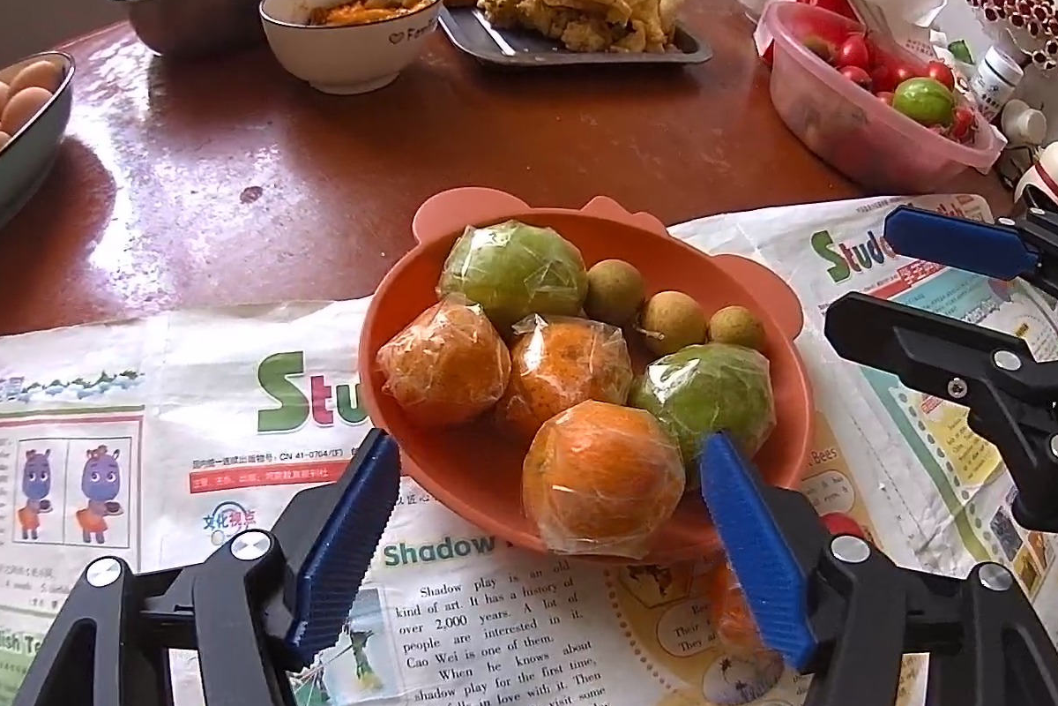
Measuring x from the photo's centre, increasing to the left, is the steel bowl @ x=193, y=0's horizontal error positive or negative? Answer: Positive
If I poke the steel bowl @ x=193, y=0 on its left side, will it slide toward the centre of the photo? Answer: Yes
